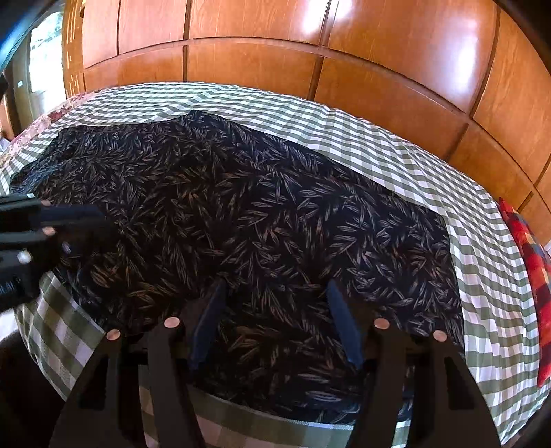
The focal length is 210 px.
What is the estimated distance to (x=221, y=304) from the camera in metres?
0.099

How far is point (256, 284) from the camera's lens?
112 millimetres

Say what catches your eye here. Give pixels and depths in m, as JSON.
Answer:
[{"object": "bed", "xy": [396, 152], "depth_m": 0.284}, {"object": "pants", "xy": [241, 221], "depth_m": 0.138}]

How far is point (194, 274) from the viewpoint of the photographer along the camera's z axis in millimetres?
110

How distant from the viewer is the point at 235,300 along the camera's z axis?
0.105 meters

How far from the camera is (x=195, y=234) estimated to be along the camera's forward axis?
0.415 ft

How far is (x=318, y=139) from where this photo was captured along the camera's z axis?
256 millimetres

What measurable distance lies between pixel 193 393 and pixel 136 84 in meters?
0.752

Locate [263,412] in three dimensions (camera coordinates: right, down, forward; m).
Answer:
(-0.005, 0.084, 0.071)

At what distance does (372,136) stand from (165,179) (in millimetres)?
316

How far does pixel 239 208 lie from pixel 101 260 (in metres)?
0.100

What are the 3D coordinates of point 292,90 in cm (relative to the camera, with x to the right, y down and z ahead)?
(4.3, -33.1, 41.9)

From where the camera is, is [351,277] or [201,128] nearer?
[351,277]

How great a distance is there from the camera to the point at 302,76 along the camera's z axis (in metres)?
0.388

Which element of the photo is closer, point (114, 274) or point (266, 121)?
point (114, 274)

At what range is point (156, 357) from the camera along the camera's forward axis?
0.055m

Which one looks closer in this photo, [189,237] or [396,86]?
[189,237]

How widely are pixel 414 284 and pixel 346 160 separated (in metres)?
0.165
